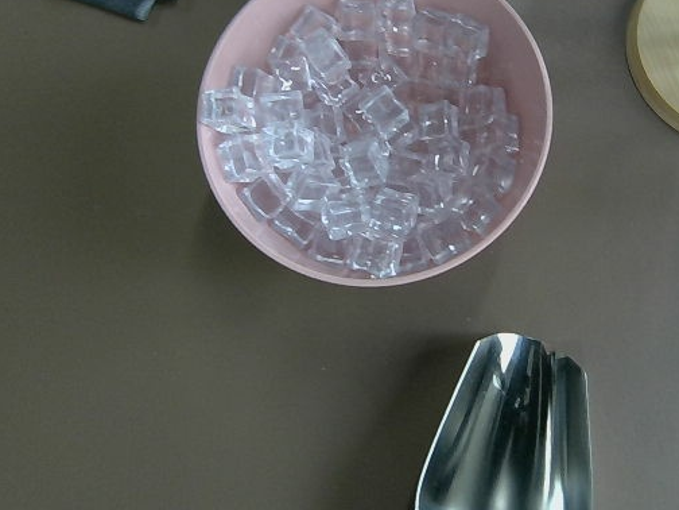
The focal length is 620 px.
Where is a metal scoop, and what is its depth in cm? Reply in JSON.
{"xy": [511, 448], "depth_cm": 36.9}
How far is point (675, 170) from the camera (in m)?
0.436
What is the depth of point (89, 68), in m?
0.467
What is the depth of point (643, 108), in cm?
44.9
